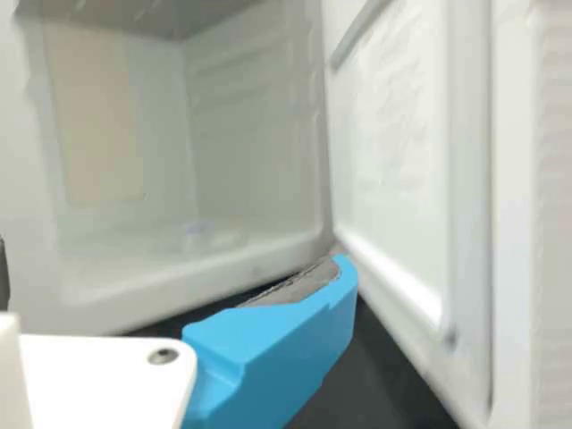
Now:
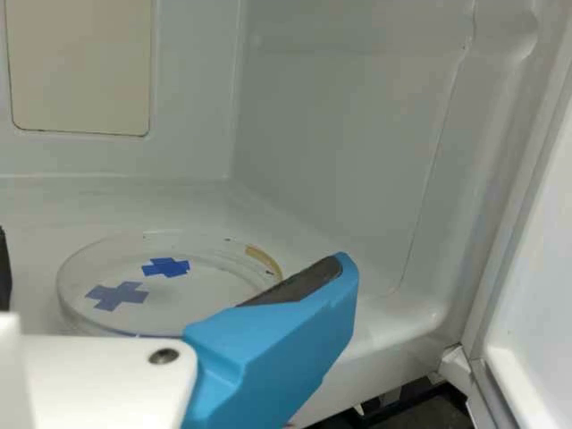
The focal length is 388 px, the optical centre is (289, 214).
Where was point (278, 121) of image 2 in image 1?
[230, 172]
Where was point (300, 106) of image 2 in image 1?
[241, 160]
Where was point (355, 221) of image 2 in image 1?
[282, 208]
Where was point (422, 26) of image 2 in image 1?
[286, 112]
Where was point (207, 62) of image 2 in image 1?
[181, 149]
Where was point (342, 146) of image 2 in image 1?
[267, 173]
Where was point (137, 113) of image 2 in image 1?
[145, 186]
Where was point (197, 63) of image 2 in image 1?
[175, 151]
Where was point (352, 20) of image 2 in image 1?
[257, 114]
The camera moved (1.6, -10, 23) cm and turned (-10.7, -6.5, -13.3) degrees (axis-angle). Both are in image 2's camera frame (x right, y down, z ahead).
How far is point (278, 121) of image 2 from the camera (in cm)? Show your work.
In image 1: (230, 172)
Lens distortion: small
Corrected for the turn = (230, 172) rotated by (10.7, 6.5, 13.3) degrees = (293, 90)
Parallax in y = 90 - 121 = -31 px
Pixels from centre = 90 - 214 = -124 px
Depth = (focal length · move down - pixels from centre · move ahead) / parallax = (388 · (-10) - (-124) · 23) / (-31) = (-3880 - (-2852)) / (-31) = -1028 / (-31) = 33.2 cm
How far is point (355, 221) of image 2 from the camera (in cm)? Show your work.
In image 1: (282, 208)
Lens distortion: small
Corrected for the turn = (282, 208) rotated by (10.7, 6.5, 13.3) degrees = (336, 139)
Parallax in y = 139 - 221 = -82 px
Pixels from centre = 139 - 214 = -75 px
Depth = (focal length · move down - pixels from centre · move ahead) / parallax = (388 · (-10) - (-75) · 23) / (-82) = (-3880 - (-1725)) / (-82) = -2155 / (-82) = 26.3 cm
